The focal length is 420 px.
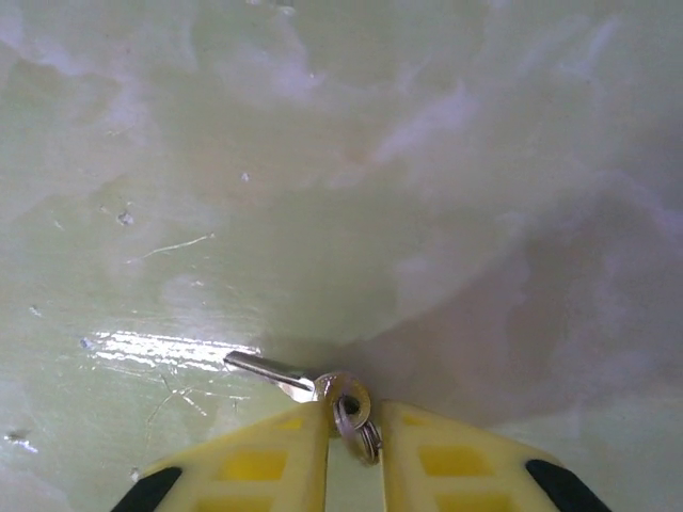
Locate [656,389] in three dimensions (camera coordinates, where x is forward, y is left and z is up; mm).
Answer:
(88, -67, -28)

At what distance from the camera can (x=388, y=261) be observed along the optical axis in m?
0.089

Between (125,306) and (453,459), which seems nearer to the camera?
(453,459)

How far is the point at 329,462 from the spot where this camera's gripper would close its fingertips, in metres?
0.013

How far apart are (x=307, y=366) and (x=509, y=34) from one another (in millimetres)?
80

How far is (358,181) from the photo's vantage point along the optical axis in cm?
8.7

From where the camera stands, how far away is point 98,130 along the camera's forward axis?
90 mm

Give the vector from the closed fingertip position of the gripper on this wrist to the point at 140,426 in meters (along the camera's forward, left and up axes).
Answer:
(0.006, 0.051, -0.004)

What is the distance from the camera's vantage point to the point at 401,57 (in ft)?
0.272

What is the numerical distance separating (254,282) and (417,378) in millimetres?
42

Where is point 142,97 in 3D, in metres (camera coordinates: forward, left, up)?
(0.088, 0.043, 0.034)

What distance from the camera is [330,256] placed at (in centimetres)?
8.9

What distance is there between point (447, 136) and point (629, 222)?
0.041m

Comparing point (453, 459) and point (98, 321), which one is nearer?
point (453, 459)

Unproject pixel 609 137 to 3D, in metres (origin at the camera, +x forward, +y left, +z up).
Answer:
(0.082, -0.053, 0.024)

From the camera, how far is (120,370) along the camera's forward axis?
0.318 ft

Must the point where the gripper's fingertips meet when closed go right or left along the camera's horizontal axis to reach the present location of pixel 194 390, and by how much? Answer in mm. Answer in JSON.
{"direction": "left", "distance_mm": 37}

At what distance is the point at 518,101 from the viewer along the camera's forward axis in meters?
0.082

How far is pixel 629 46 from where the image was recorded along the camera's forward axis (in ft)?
0.260

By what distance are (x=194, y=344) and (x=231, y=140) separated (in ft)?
0.152

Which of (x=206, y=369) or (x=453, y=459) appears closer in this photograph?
(x=453, y=459)

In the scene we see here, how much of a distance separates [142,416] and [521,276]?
3.64 inches

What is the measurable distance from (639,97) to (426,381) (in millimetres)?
72

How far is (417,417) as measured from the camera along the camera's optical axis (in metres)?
0.080
